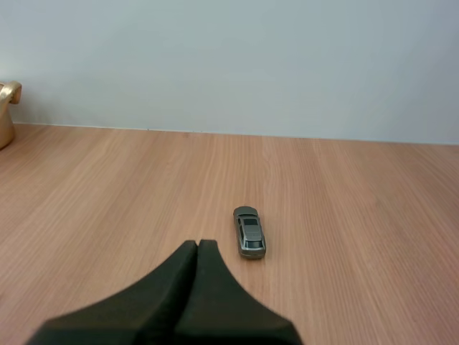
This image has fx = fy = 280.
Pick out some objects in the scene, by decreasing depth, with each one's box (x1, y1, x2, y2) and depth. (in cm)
- gold pot: [0, 81, 22, 150]; 39.2 cm
- gray toy car: [233, 206, 266, 259]; 26.3 cm

